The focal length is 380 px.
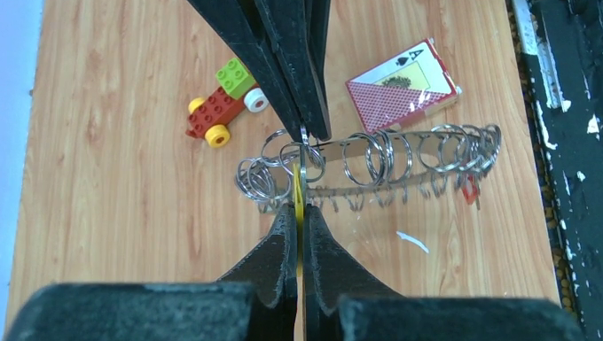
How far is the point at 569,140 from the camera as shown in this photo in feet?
1.05

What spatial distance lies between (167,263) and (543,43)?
461 mm

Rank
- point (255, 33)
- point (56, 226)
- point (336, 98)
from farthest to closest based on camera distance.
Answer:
point (56, 226)
point (336, 98)
point (255, 33)

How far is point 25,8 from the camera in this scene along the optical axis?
2.217 ft

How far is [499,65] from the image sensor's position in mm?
353

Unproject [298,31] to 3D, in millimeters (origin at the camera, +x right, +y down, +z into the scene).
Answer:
(-1, -44, 122)

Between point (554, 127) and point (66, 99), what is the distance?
65.7cm

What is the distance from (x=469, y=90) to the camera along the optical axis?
360 mm

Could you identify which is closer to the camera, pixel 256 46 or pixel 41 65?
pixel 256 46

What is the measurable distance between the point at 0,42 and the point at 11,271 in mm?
375

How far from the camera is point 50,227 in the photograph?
56.2 centimetres

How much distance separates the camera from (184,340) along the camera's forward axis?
0.03 metres

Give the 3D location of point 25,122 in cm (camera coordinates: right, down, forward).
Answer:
(-46.9, -8.1, 64.9)

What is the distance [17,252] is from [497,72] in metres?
0.69

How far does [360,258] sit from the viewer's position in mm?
373

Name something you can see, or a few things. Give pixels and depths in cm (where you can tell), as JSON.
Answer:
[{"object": "red tag", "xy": [469, 188]}, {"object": "toy brick car", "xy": [225, 102], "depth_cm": 43.6}, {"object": "white scrap", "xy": [411, 239], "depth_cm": 35.7}]

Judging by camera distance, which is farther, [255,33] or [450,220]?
[450,220]

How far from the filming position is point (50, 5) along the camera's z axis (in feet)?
2.20
